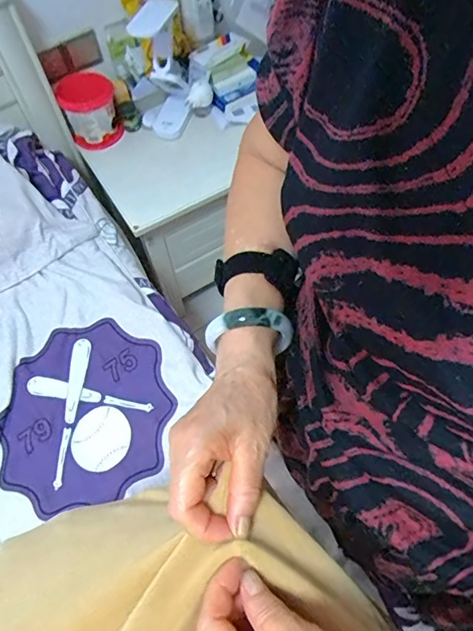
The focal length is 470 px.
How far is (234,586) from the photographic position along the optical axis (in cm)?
28.1

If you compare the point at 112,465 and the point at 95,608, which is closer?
the point at 95,608

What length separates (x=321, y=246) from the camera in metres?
0.26

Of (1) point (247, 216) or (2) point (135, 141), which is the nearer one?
(1) point (247, 216)

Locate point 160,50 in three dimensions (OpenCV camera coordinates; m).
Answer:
(-0.179, -0.621, 1.095)

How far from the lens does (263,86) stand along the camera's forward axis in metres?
0.37

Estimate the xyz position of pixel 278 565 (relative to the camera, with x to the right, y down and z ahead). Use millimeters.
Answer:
(27, 158, 295)

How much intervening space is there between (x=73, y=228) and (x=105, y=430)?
0.45 metres

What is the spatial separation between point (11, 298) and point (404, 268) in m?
0.89

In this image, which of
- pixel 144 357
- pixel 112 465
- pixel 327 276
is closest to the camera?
pixel 327 276

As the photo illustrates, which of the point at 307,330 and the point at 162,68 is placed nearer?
the point at 307,330

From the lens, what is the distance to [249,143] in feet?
1.41

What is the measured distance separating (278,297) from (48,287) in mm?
707

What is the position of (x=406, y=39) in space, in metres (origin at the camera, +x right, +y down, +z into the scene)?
(0.074, -0.120, 0.203)

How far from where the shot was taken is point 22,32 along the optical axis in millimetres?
1054

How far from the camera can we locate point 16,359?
89.2 centimetres

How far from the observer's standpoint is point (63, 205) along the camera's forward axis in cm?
104.8

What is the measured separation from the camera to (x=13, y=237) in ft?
3.17

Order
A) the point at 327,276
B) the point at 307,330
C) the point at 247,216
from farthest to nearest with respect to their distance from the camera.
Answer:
the point at 247,216 → the point at 307,330 → the point at 327,276

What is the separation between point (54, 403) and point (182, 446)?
632mm

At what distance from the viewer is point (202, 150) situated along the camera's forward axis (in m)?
1.20

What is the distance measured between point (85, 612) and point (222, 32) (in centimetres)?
135.1

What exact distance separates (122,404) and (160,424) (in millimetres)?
82
